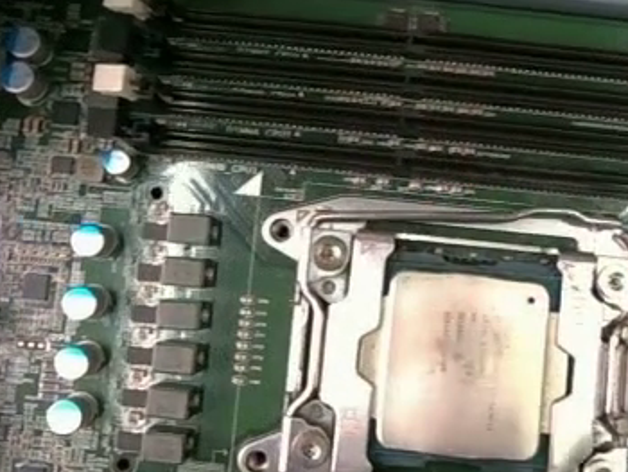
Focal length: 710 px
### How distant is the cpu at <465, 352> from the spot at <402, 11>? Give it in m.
Somewhere around 0.087 metres.

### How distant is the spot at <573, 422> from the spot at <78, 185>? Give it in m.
Somewhere around 0.133 metres.

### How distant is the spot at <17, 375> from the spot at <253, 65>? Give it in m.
Somewhere around 0.096 metres.

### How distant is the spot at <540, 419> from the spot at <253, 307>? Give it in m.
Somewhere around 0.074 metres.

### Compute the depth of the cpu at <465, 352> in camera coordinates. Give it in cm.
It's about 16.6 centimetres away.

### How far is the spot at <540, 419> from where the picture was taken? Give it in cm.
16.5 centimetres.

